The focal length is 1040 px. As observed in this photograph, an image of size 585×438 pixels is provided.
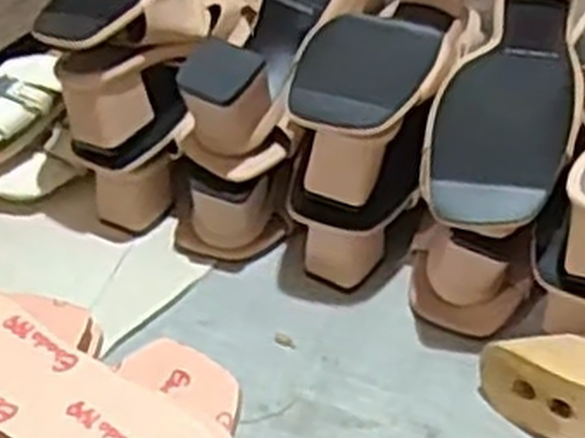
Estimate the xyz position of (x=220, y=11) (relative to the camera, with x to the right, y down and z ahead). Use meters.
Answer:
(-0.055, -0.157, 0.801)

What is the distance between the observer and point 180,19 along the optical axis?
74.5 cm

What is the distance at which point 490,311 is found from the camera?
0.74 meters

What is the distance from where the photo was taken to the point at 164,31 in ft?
2.42

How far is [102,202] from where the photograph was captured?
819 millimetres

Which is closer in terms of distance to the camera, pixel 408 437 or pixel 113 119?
pixel 408 437

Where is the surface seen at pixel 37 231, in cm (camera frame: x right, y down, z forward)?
(-20.2, 1.1, 83.0)

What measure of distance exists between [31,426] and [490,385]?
12.81 inches

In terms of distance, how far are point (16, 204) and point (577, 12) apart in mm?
464

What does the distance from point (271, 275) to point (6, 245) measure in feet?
0.70

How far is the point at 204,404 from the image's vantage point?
1.805 ft

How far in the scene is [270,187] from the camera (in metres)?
0.80

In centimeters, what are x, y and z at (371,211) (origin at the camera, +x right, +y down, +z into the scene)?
(5.5, -0.5, 72.5)

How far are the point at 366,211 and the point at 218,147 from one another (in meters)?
0.12

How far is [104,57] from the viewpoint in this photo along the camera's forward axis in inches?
28.83

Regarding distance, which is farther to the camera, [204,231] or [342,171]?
[204,231]

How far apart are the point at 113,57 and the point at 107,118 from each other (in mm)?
46

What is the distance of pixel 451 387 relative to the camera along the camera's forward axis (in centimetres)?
70.2

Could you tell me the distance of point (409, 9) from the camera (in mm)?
799

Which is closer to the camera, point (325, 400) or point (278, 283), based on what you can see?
point (325, 400)

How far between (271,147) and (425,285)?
0.488 ft
